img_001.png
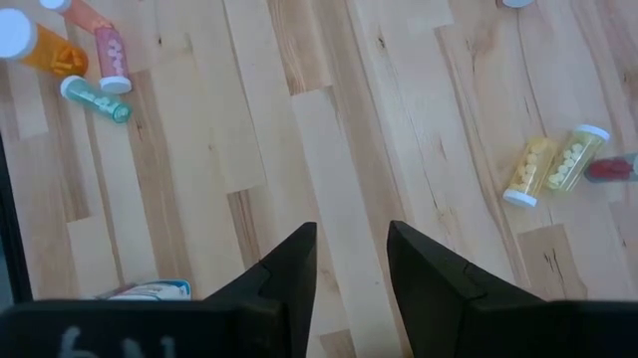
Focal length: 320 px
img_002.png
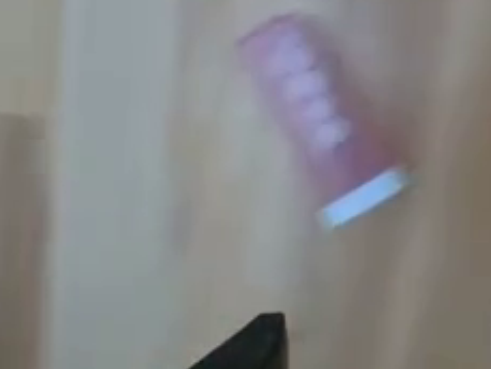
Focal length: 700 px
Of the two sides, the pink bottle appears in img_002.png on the right.
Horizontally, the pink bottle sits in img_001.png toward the left.
